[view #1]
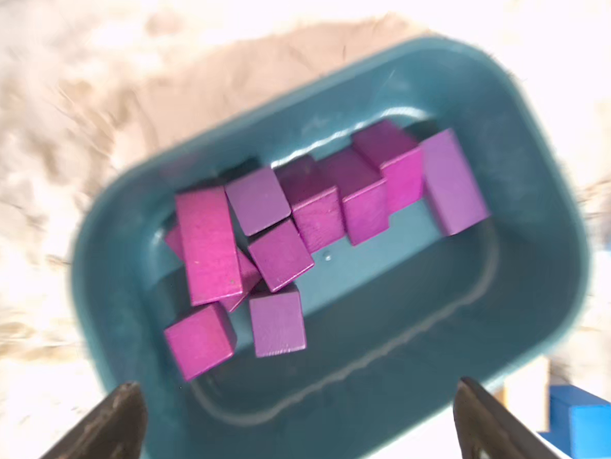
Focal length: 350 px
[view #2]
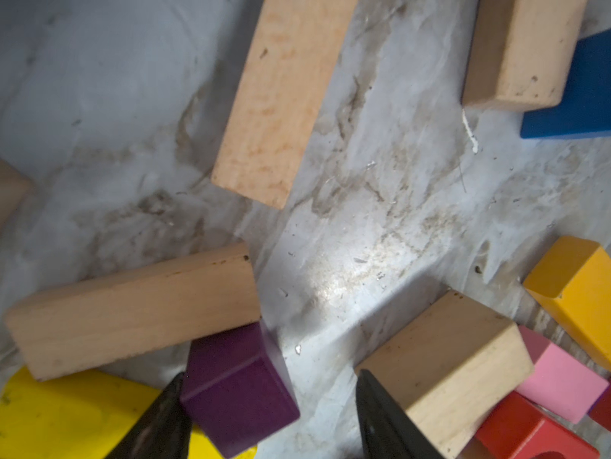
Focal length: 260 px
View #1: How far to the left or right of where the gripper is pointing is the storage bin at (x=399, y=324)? It comes to 6.4 centimeters to the right.
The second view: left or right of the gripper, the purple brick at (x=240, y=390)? Left for the purple brick at (x=240, y=390).
